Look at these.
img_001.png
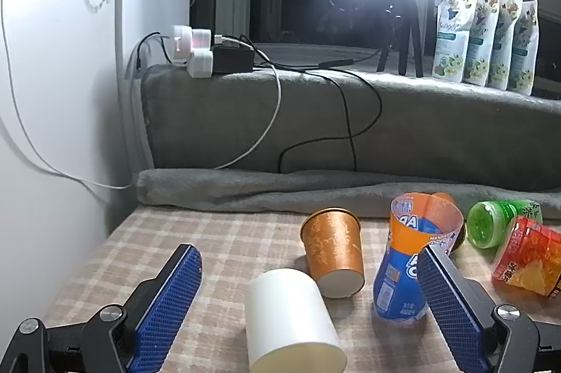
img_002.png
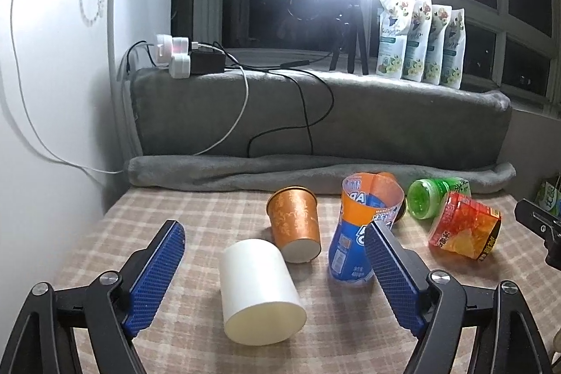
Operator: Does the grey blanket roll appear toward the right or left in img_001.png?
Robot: Right
